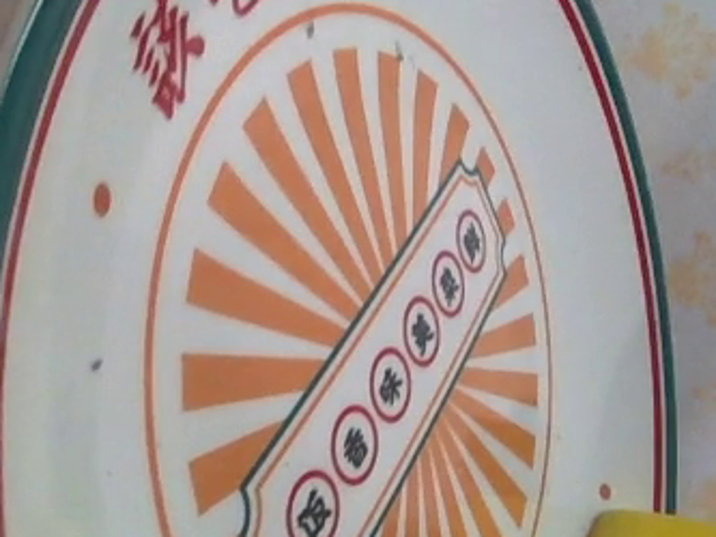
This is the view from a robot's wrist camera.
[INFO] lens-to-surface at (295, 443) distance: 11 cm
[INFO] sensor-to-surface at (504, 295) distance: 17 cm
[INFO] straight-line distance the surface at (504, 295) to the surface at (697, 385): 44 cm
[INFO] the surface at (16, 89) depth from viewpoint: 7 cm
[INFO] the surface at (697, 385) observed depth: 57 cm
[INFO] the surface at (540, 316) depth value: 18 cm
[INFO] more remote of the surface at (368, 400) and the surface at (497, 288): the surface at (497, 288)
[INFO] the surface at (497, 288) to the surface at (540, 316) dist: 2 cm
